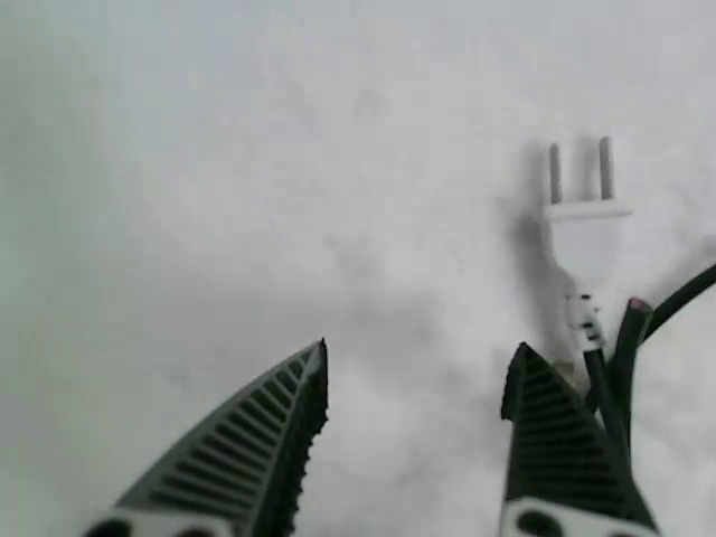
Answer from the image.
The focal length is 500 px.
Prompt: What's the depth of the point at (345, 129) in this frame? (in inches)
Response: 5.9 inches

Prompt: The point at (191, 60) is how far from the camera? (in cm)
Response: 15.2 centimetres

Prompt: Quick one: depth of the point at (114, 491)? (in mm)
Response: 192 millimetres

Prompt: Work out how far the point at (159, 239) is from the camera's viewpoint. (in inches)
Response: 6.5 inches

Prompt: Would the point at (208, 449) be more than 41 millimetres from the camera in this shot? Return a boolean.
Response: true

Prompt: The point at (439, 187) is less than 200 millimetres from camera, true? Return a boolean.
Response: true

